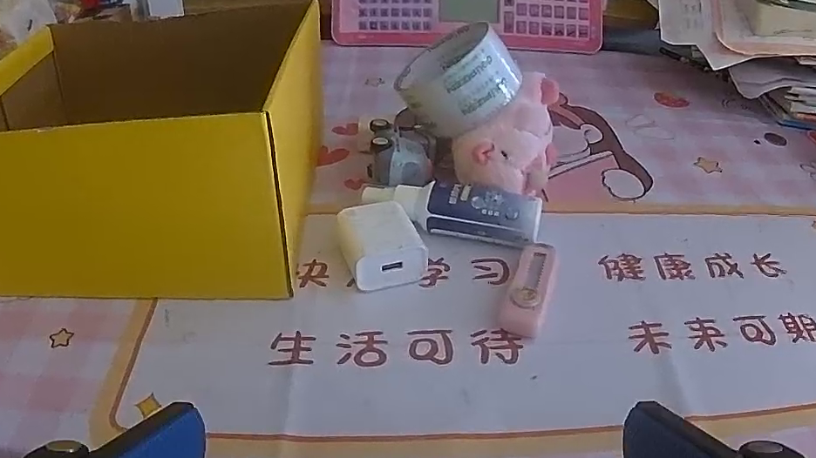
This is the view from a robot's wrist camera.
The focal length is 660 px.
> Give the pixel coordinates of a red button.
I'd need a view that shows the red button, and this one doesn't.
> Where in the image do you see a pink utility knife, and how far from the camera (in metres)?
(527, 293), 0.355 meters
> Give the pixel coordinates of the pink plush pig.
(513, 145)
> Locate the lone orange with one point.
The camera can't see the lone orange from here.
